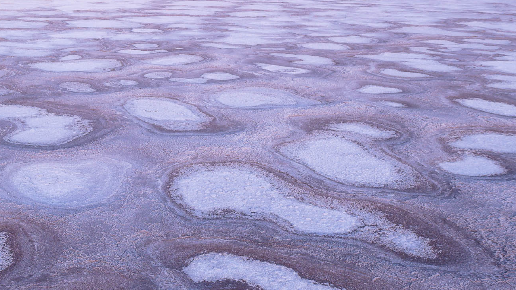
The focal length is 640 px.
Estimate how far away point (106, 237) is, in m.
3.541
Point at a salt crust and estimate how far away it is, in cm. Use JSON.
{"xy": [285, 208], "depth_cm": 388.3}
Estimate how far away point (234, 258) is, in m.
3.344
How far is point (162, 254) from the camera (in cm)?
338.5
